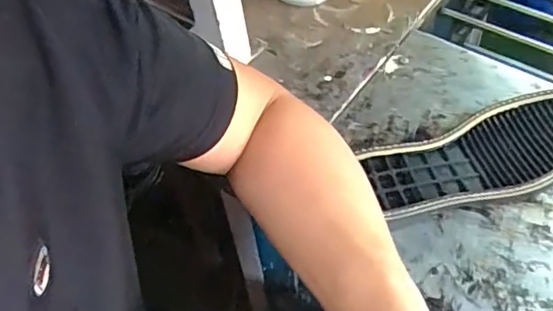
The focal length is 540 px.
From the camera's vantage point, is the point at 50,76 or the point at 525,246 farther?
the point at 525,246

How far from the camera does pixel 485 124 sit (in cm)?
55.3

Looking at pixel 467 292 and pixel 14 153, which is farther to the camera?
pixel 467 292

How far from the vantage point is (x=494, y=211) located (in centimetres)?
49.4

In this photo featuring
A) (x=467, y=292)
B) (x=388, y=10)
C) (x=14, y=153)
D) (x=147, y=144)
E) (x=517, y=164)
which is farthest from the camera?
(x=388, y=10)

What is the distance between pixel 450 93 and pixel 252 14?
0.269 meters

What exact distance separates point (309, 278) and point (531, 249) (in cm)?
22.9

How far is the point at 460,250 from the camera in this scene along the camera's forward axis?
1.557 feet

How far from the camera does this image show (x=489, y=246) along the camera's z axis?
476mm

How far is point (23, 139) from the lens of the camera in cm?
26.6

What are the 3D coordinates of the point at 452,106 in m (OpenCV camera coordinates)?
(0.194, -0.054, 0.583)

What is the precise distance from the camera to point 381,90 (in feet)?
1.983

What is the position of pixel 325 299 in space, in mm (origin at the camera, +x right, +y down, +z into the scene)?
(32, 94, 354)

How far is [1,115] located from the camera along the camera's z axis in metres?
0.254

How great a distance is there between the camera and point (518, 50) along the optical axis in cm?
79.4

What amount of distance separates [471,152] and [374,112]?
0.362 ft

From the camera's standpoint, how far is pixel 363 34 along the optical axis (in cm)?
66.1

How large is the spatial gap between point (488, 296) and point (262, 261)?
0.451 metres

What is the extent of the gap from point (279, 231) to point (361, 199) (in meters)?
0.063

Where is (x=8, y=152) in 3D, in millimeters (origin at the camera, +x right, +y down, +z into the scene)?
(-128, -2, 260)

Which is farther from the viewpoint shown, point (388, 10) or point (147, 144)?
point (388, 10)

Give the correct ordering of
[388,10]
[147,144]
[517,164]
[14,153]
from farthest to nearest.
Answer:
[388,10], [517,164], [147,144], [14,153]

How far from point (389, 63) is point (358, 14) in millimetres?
100
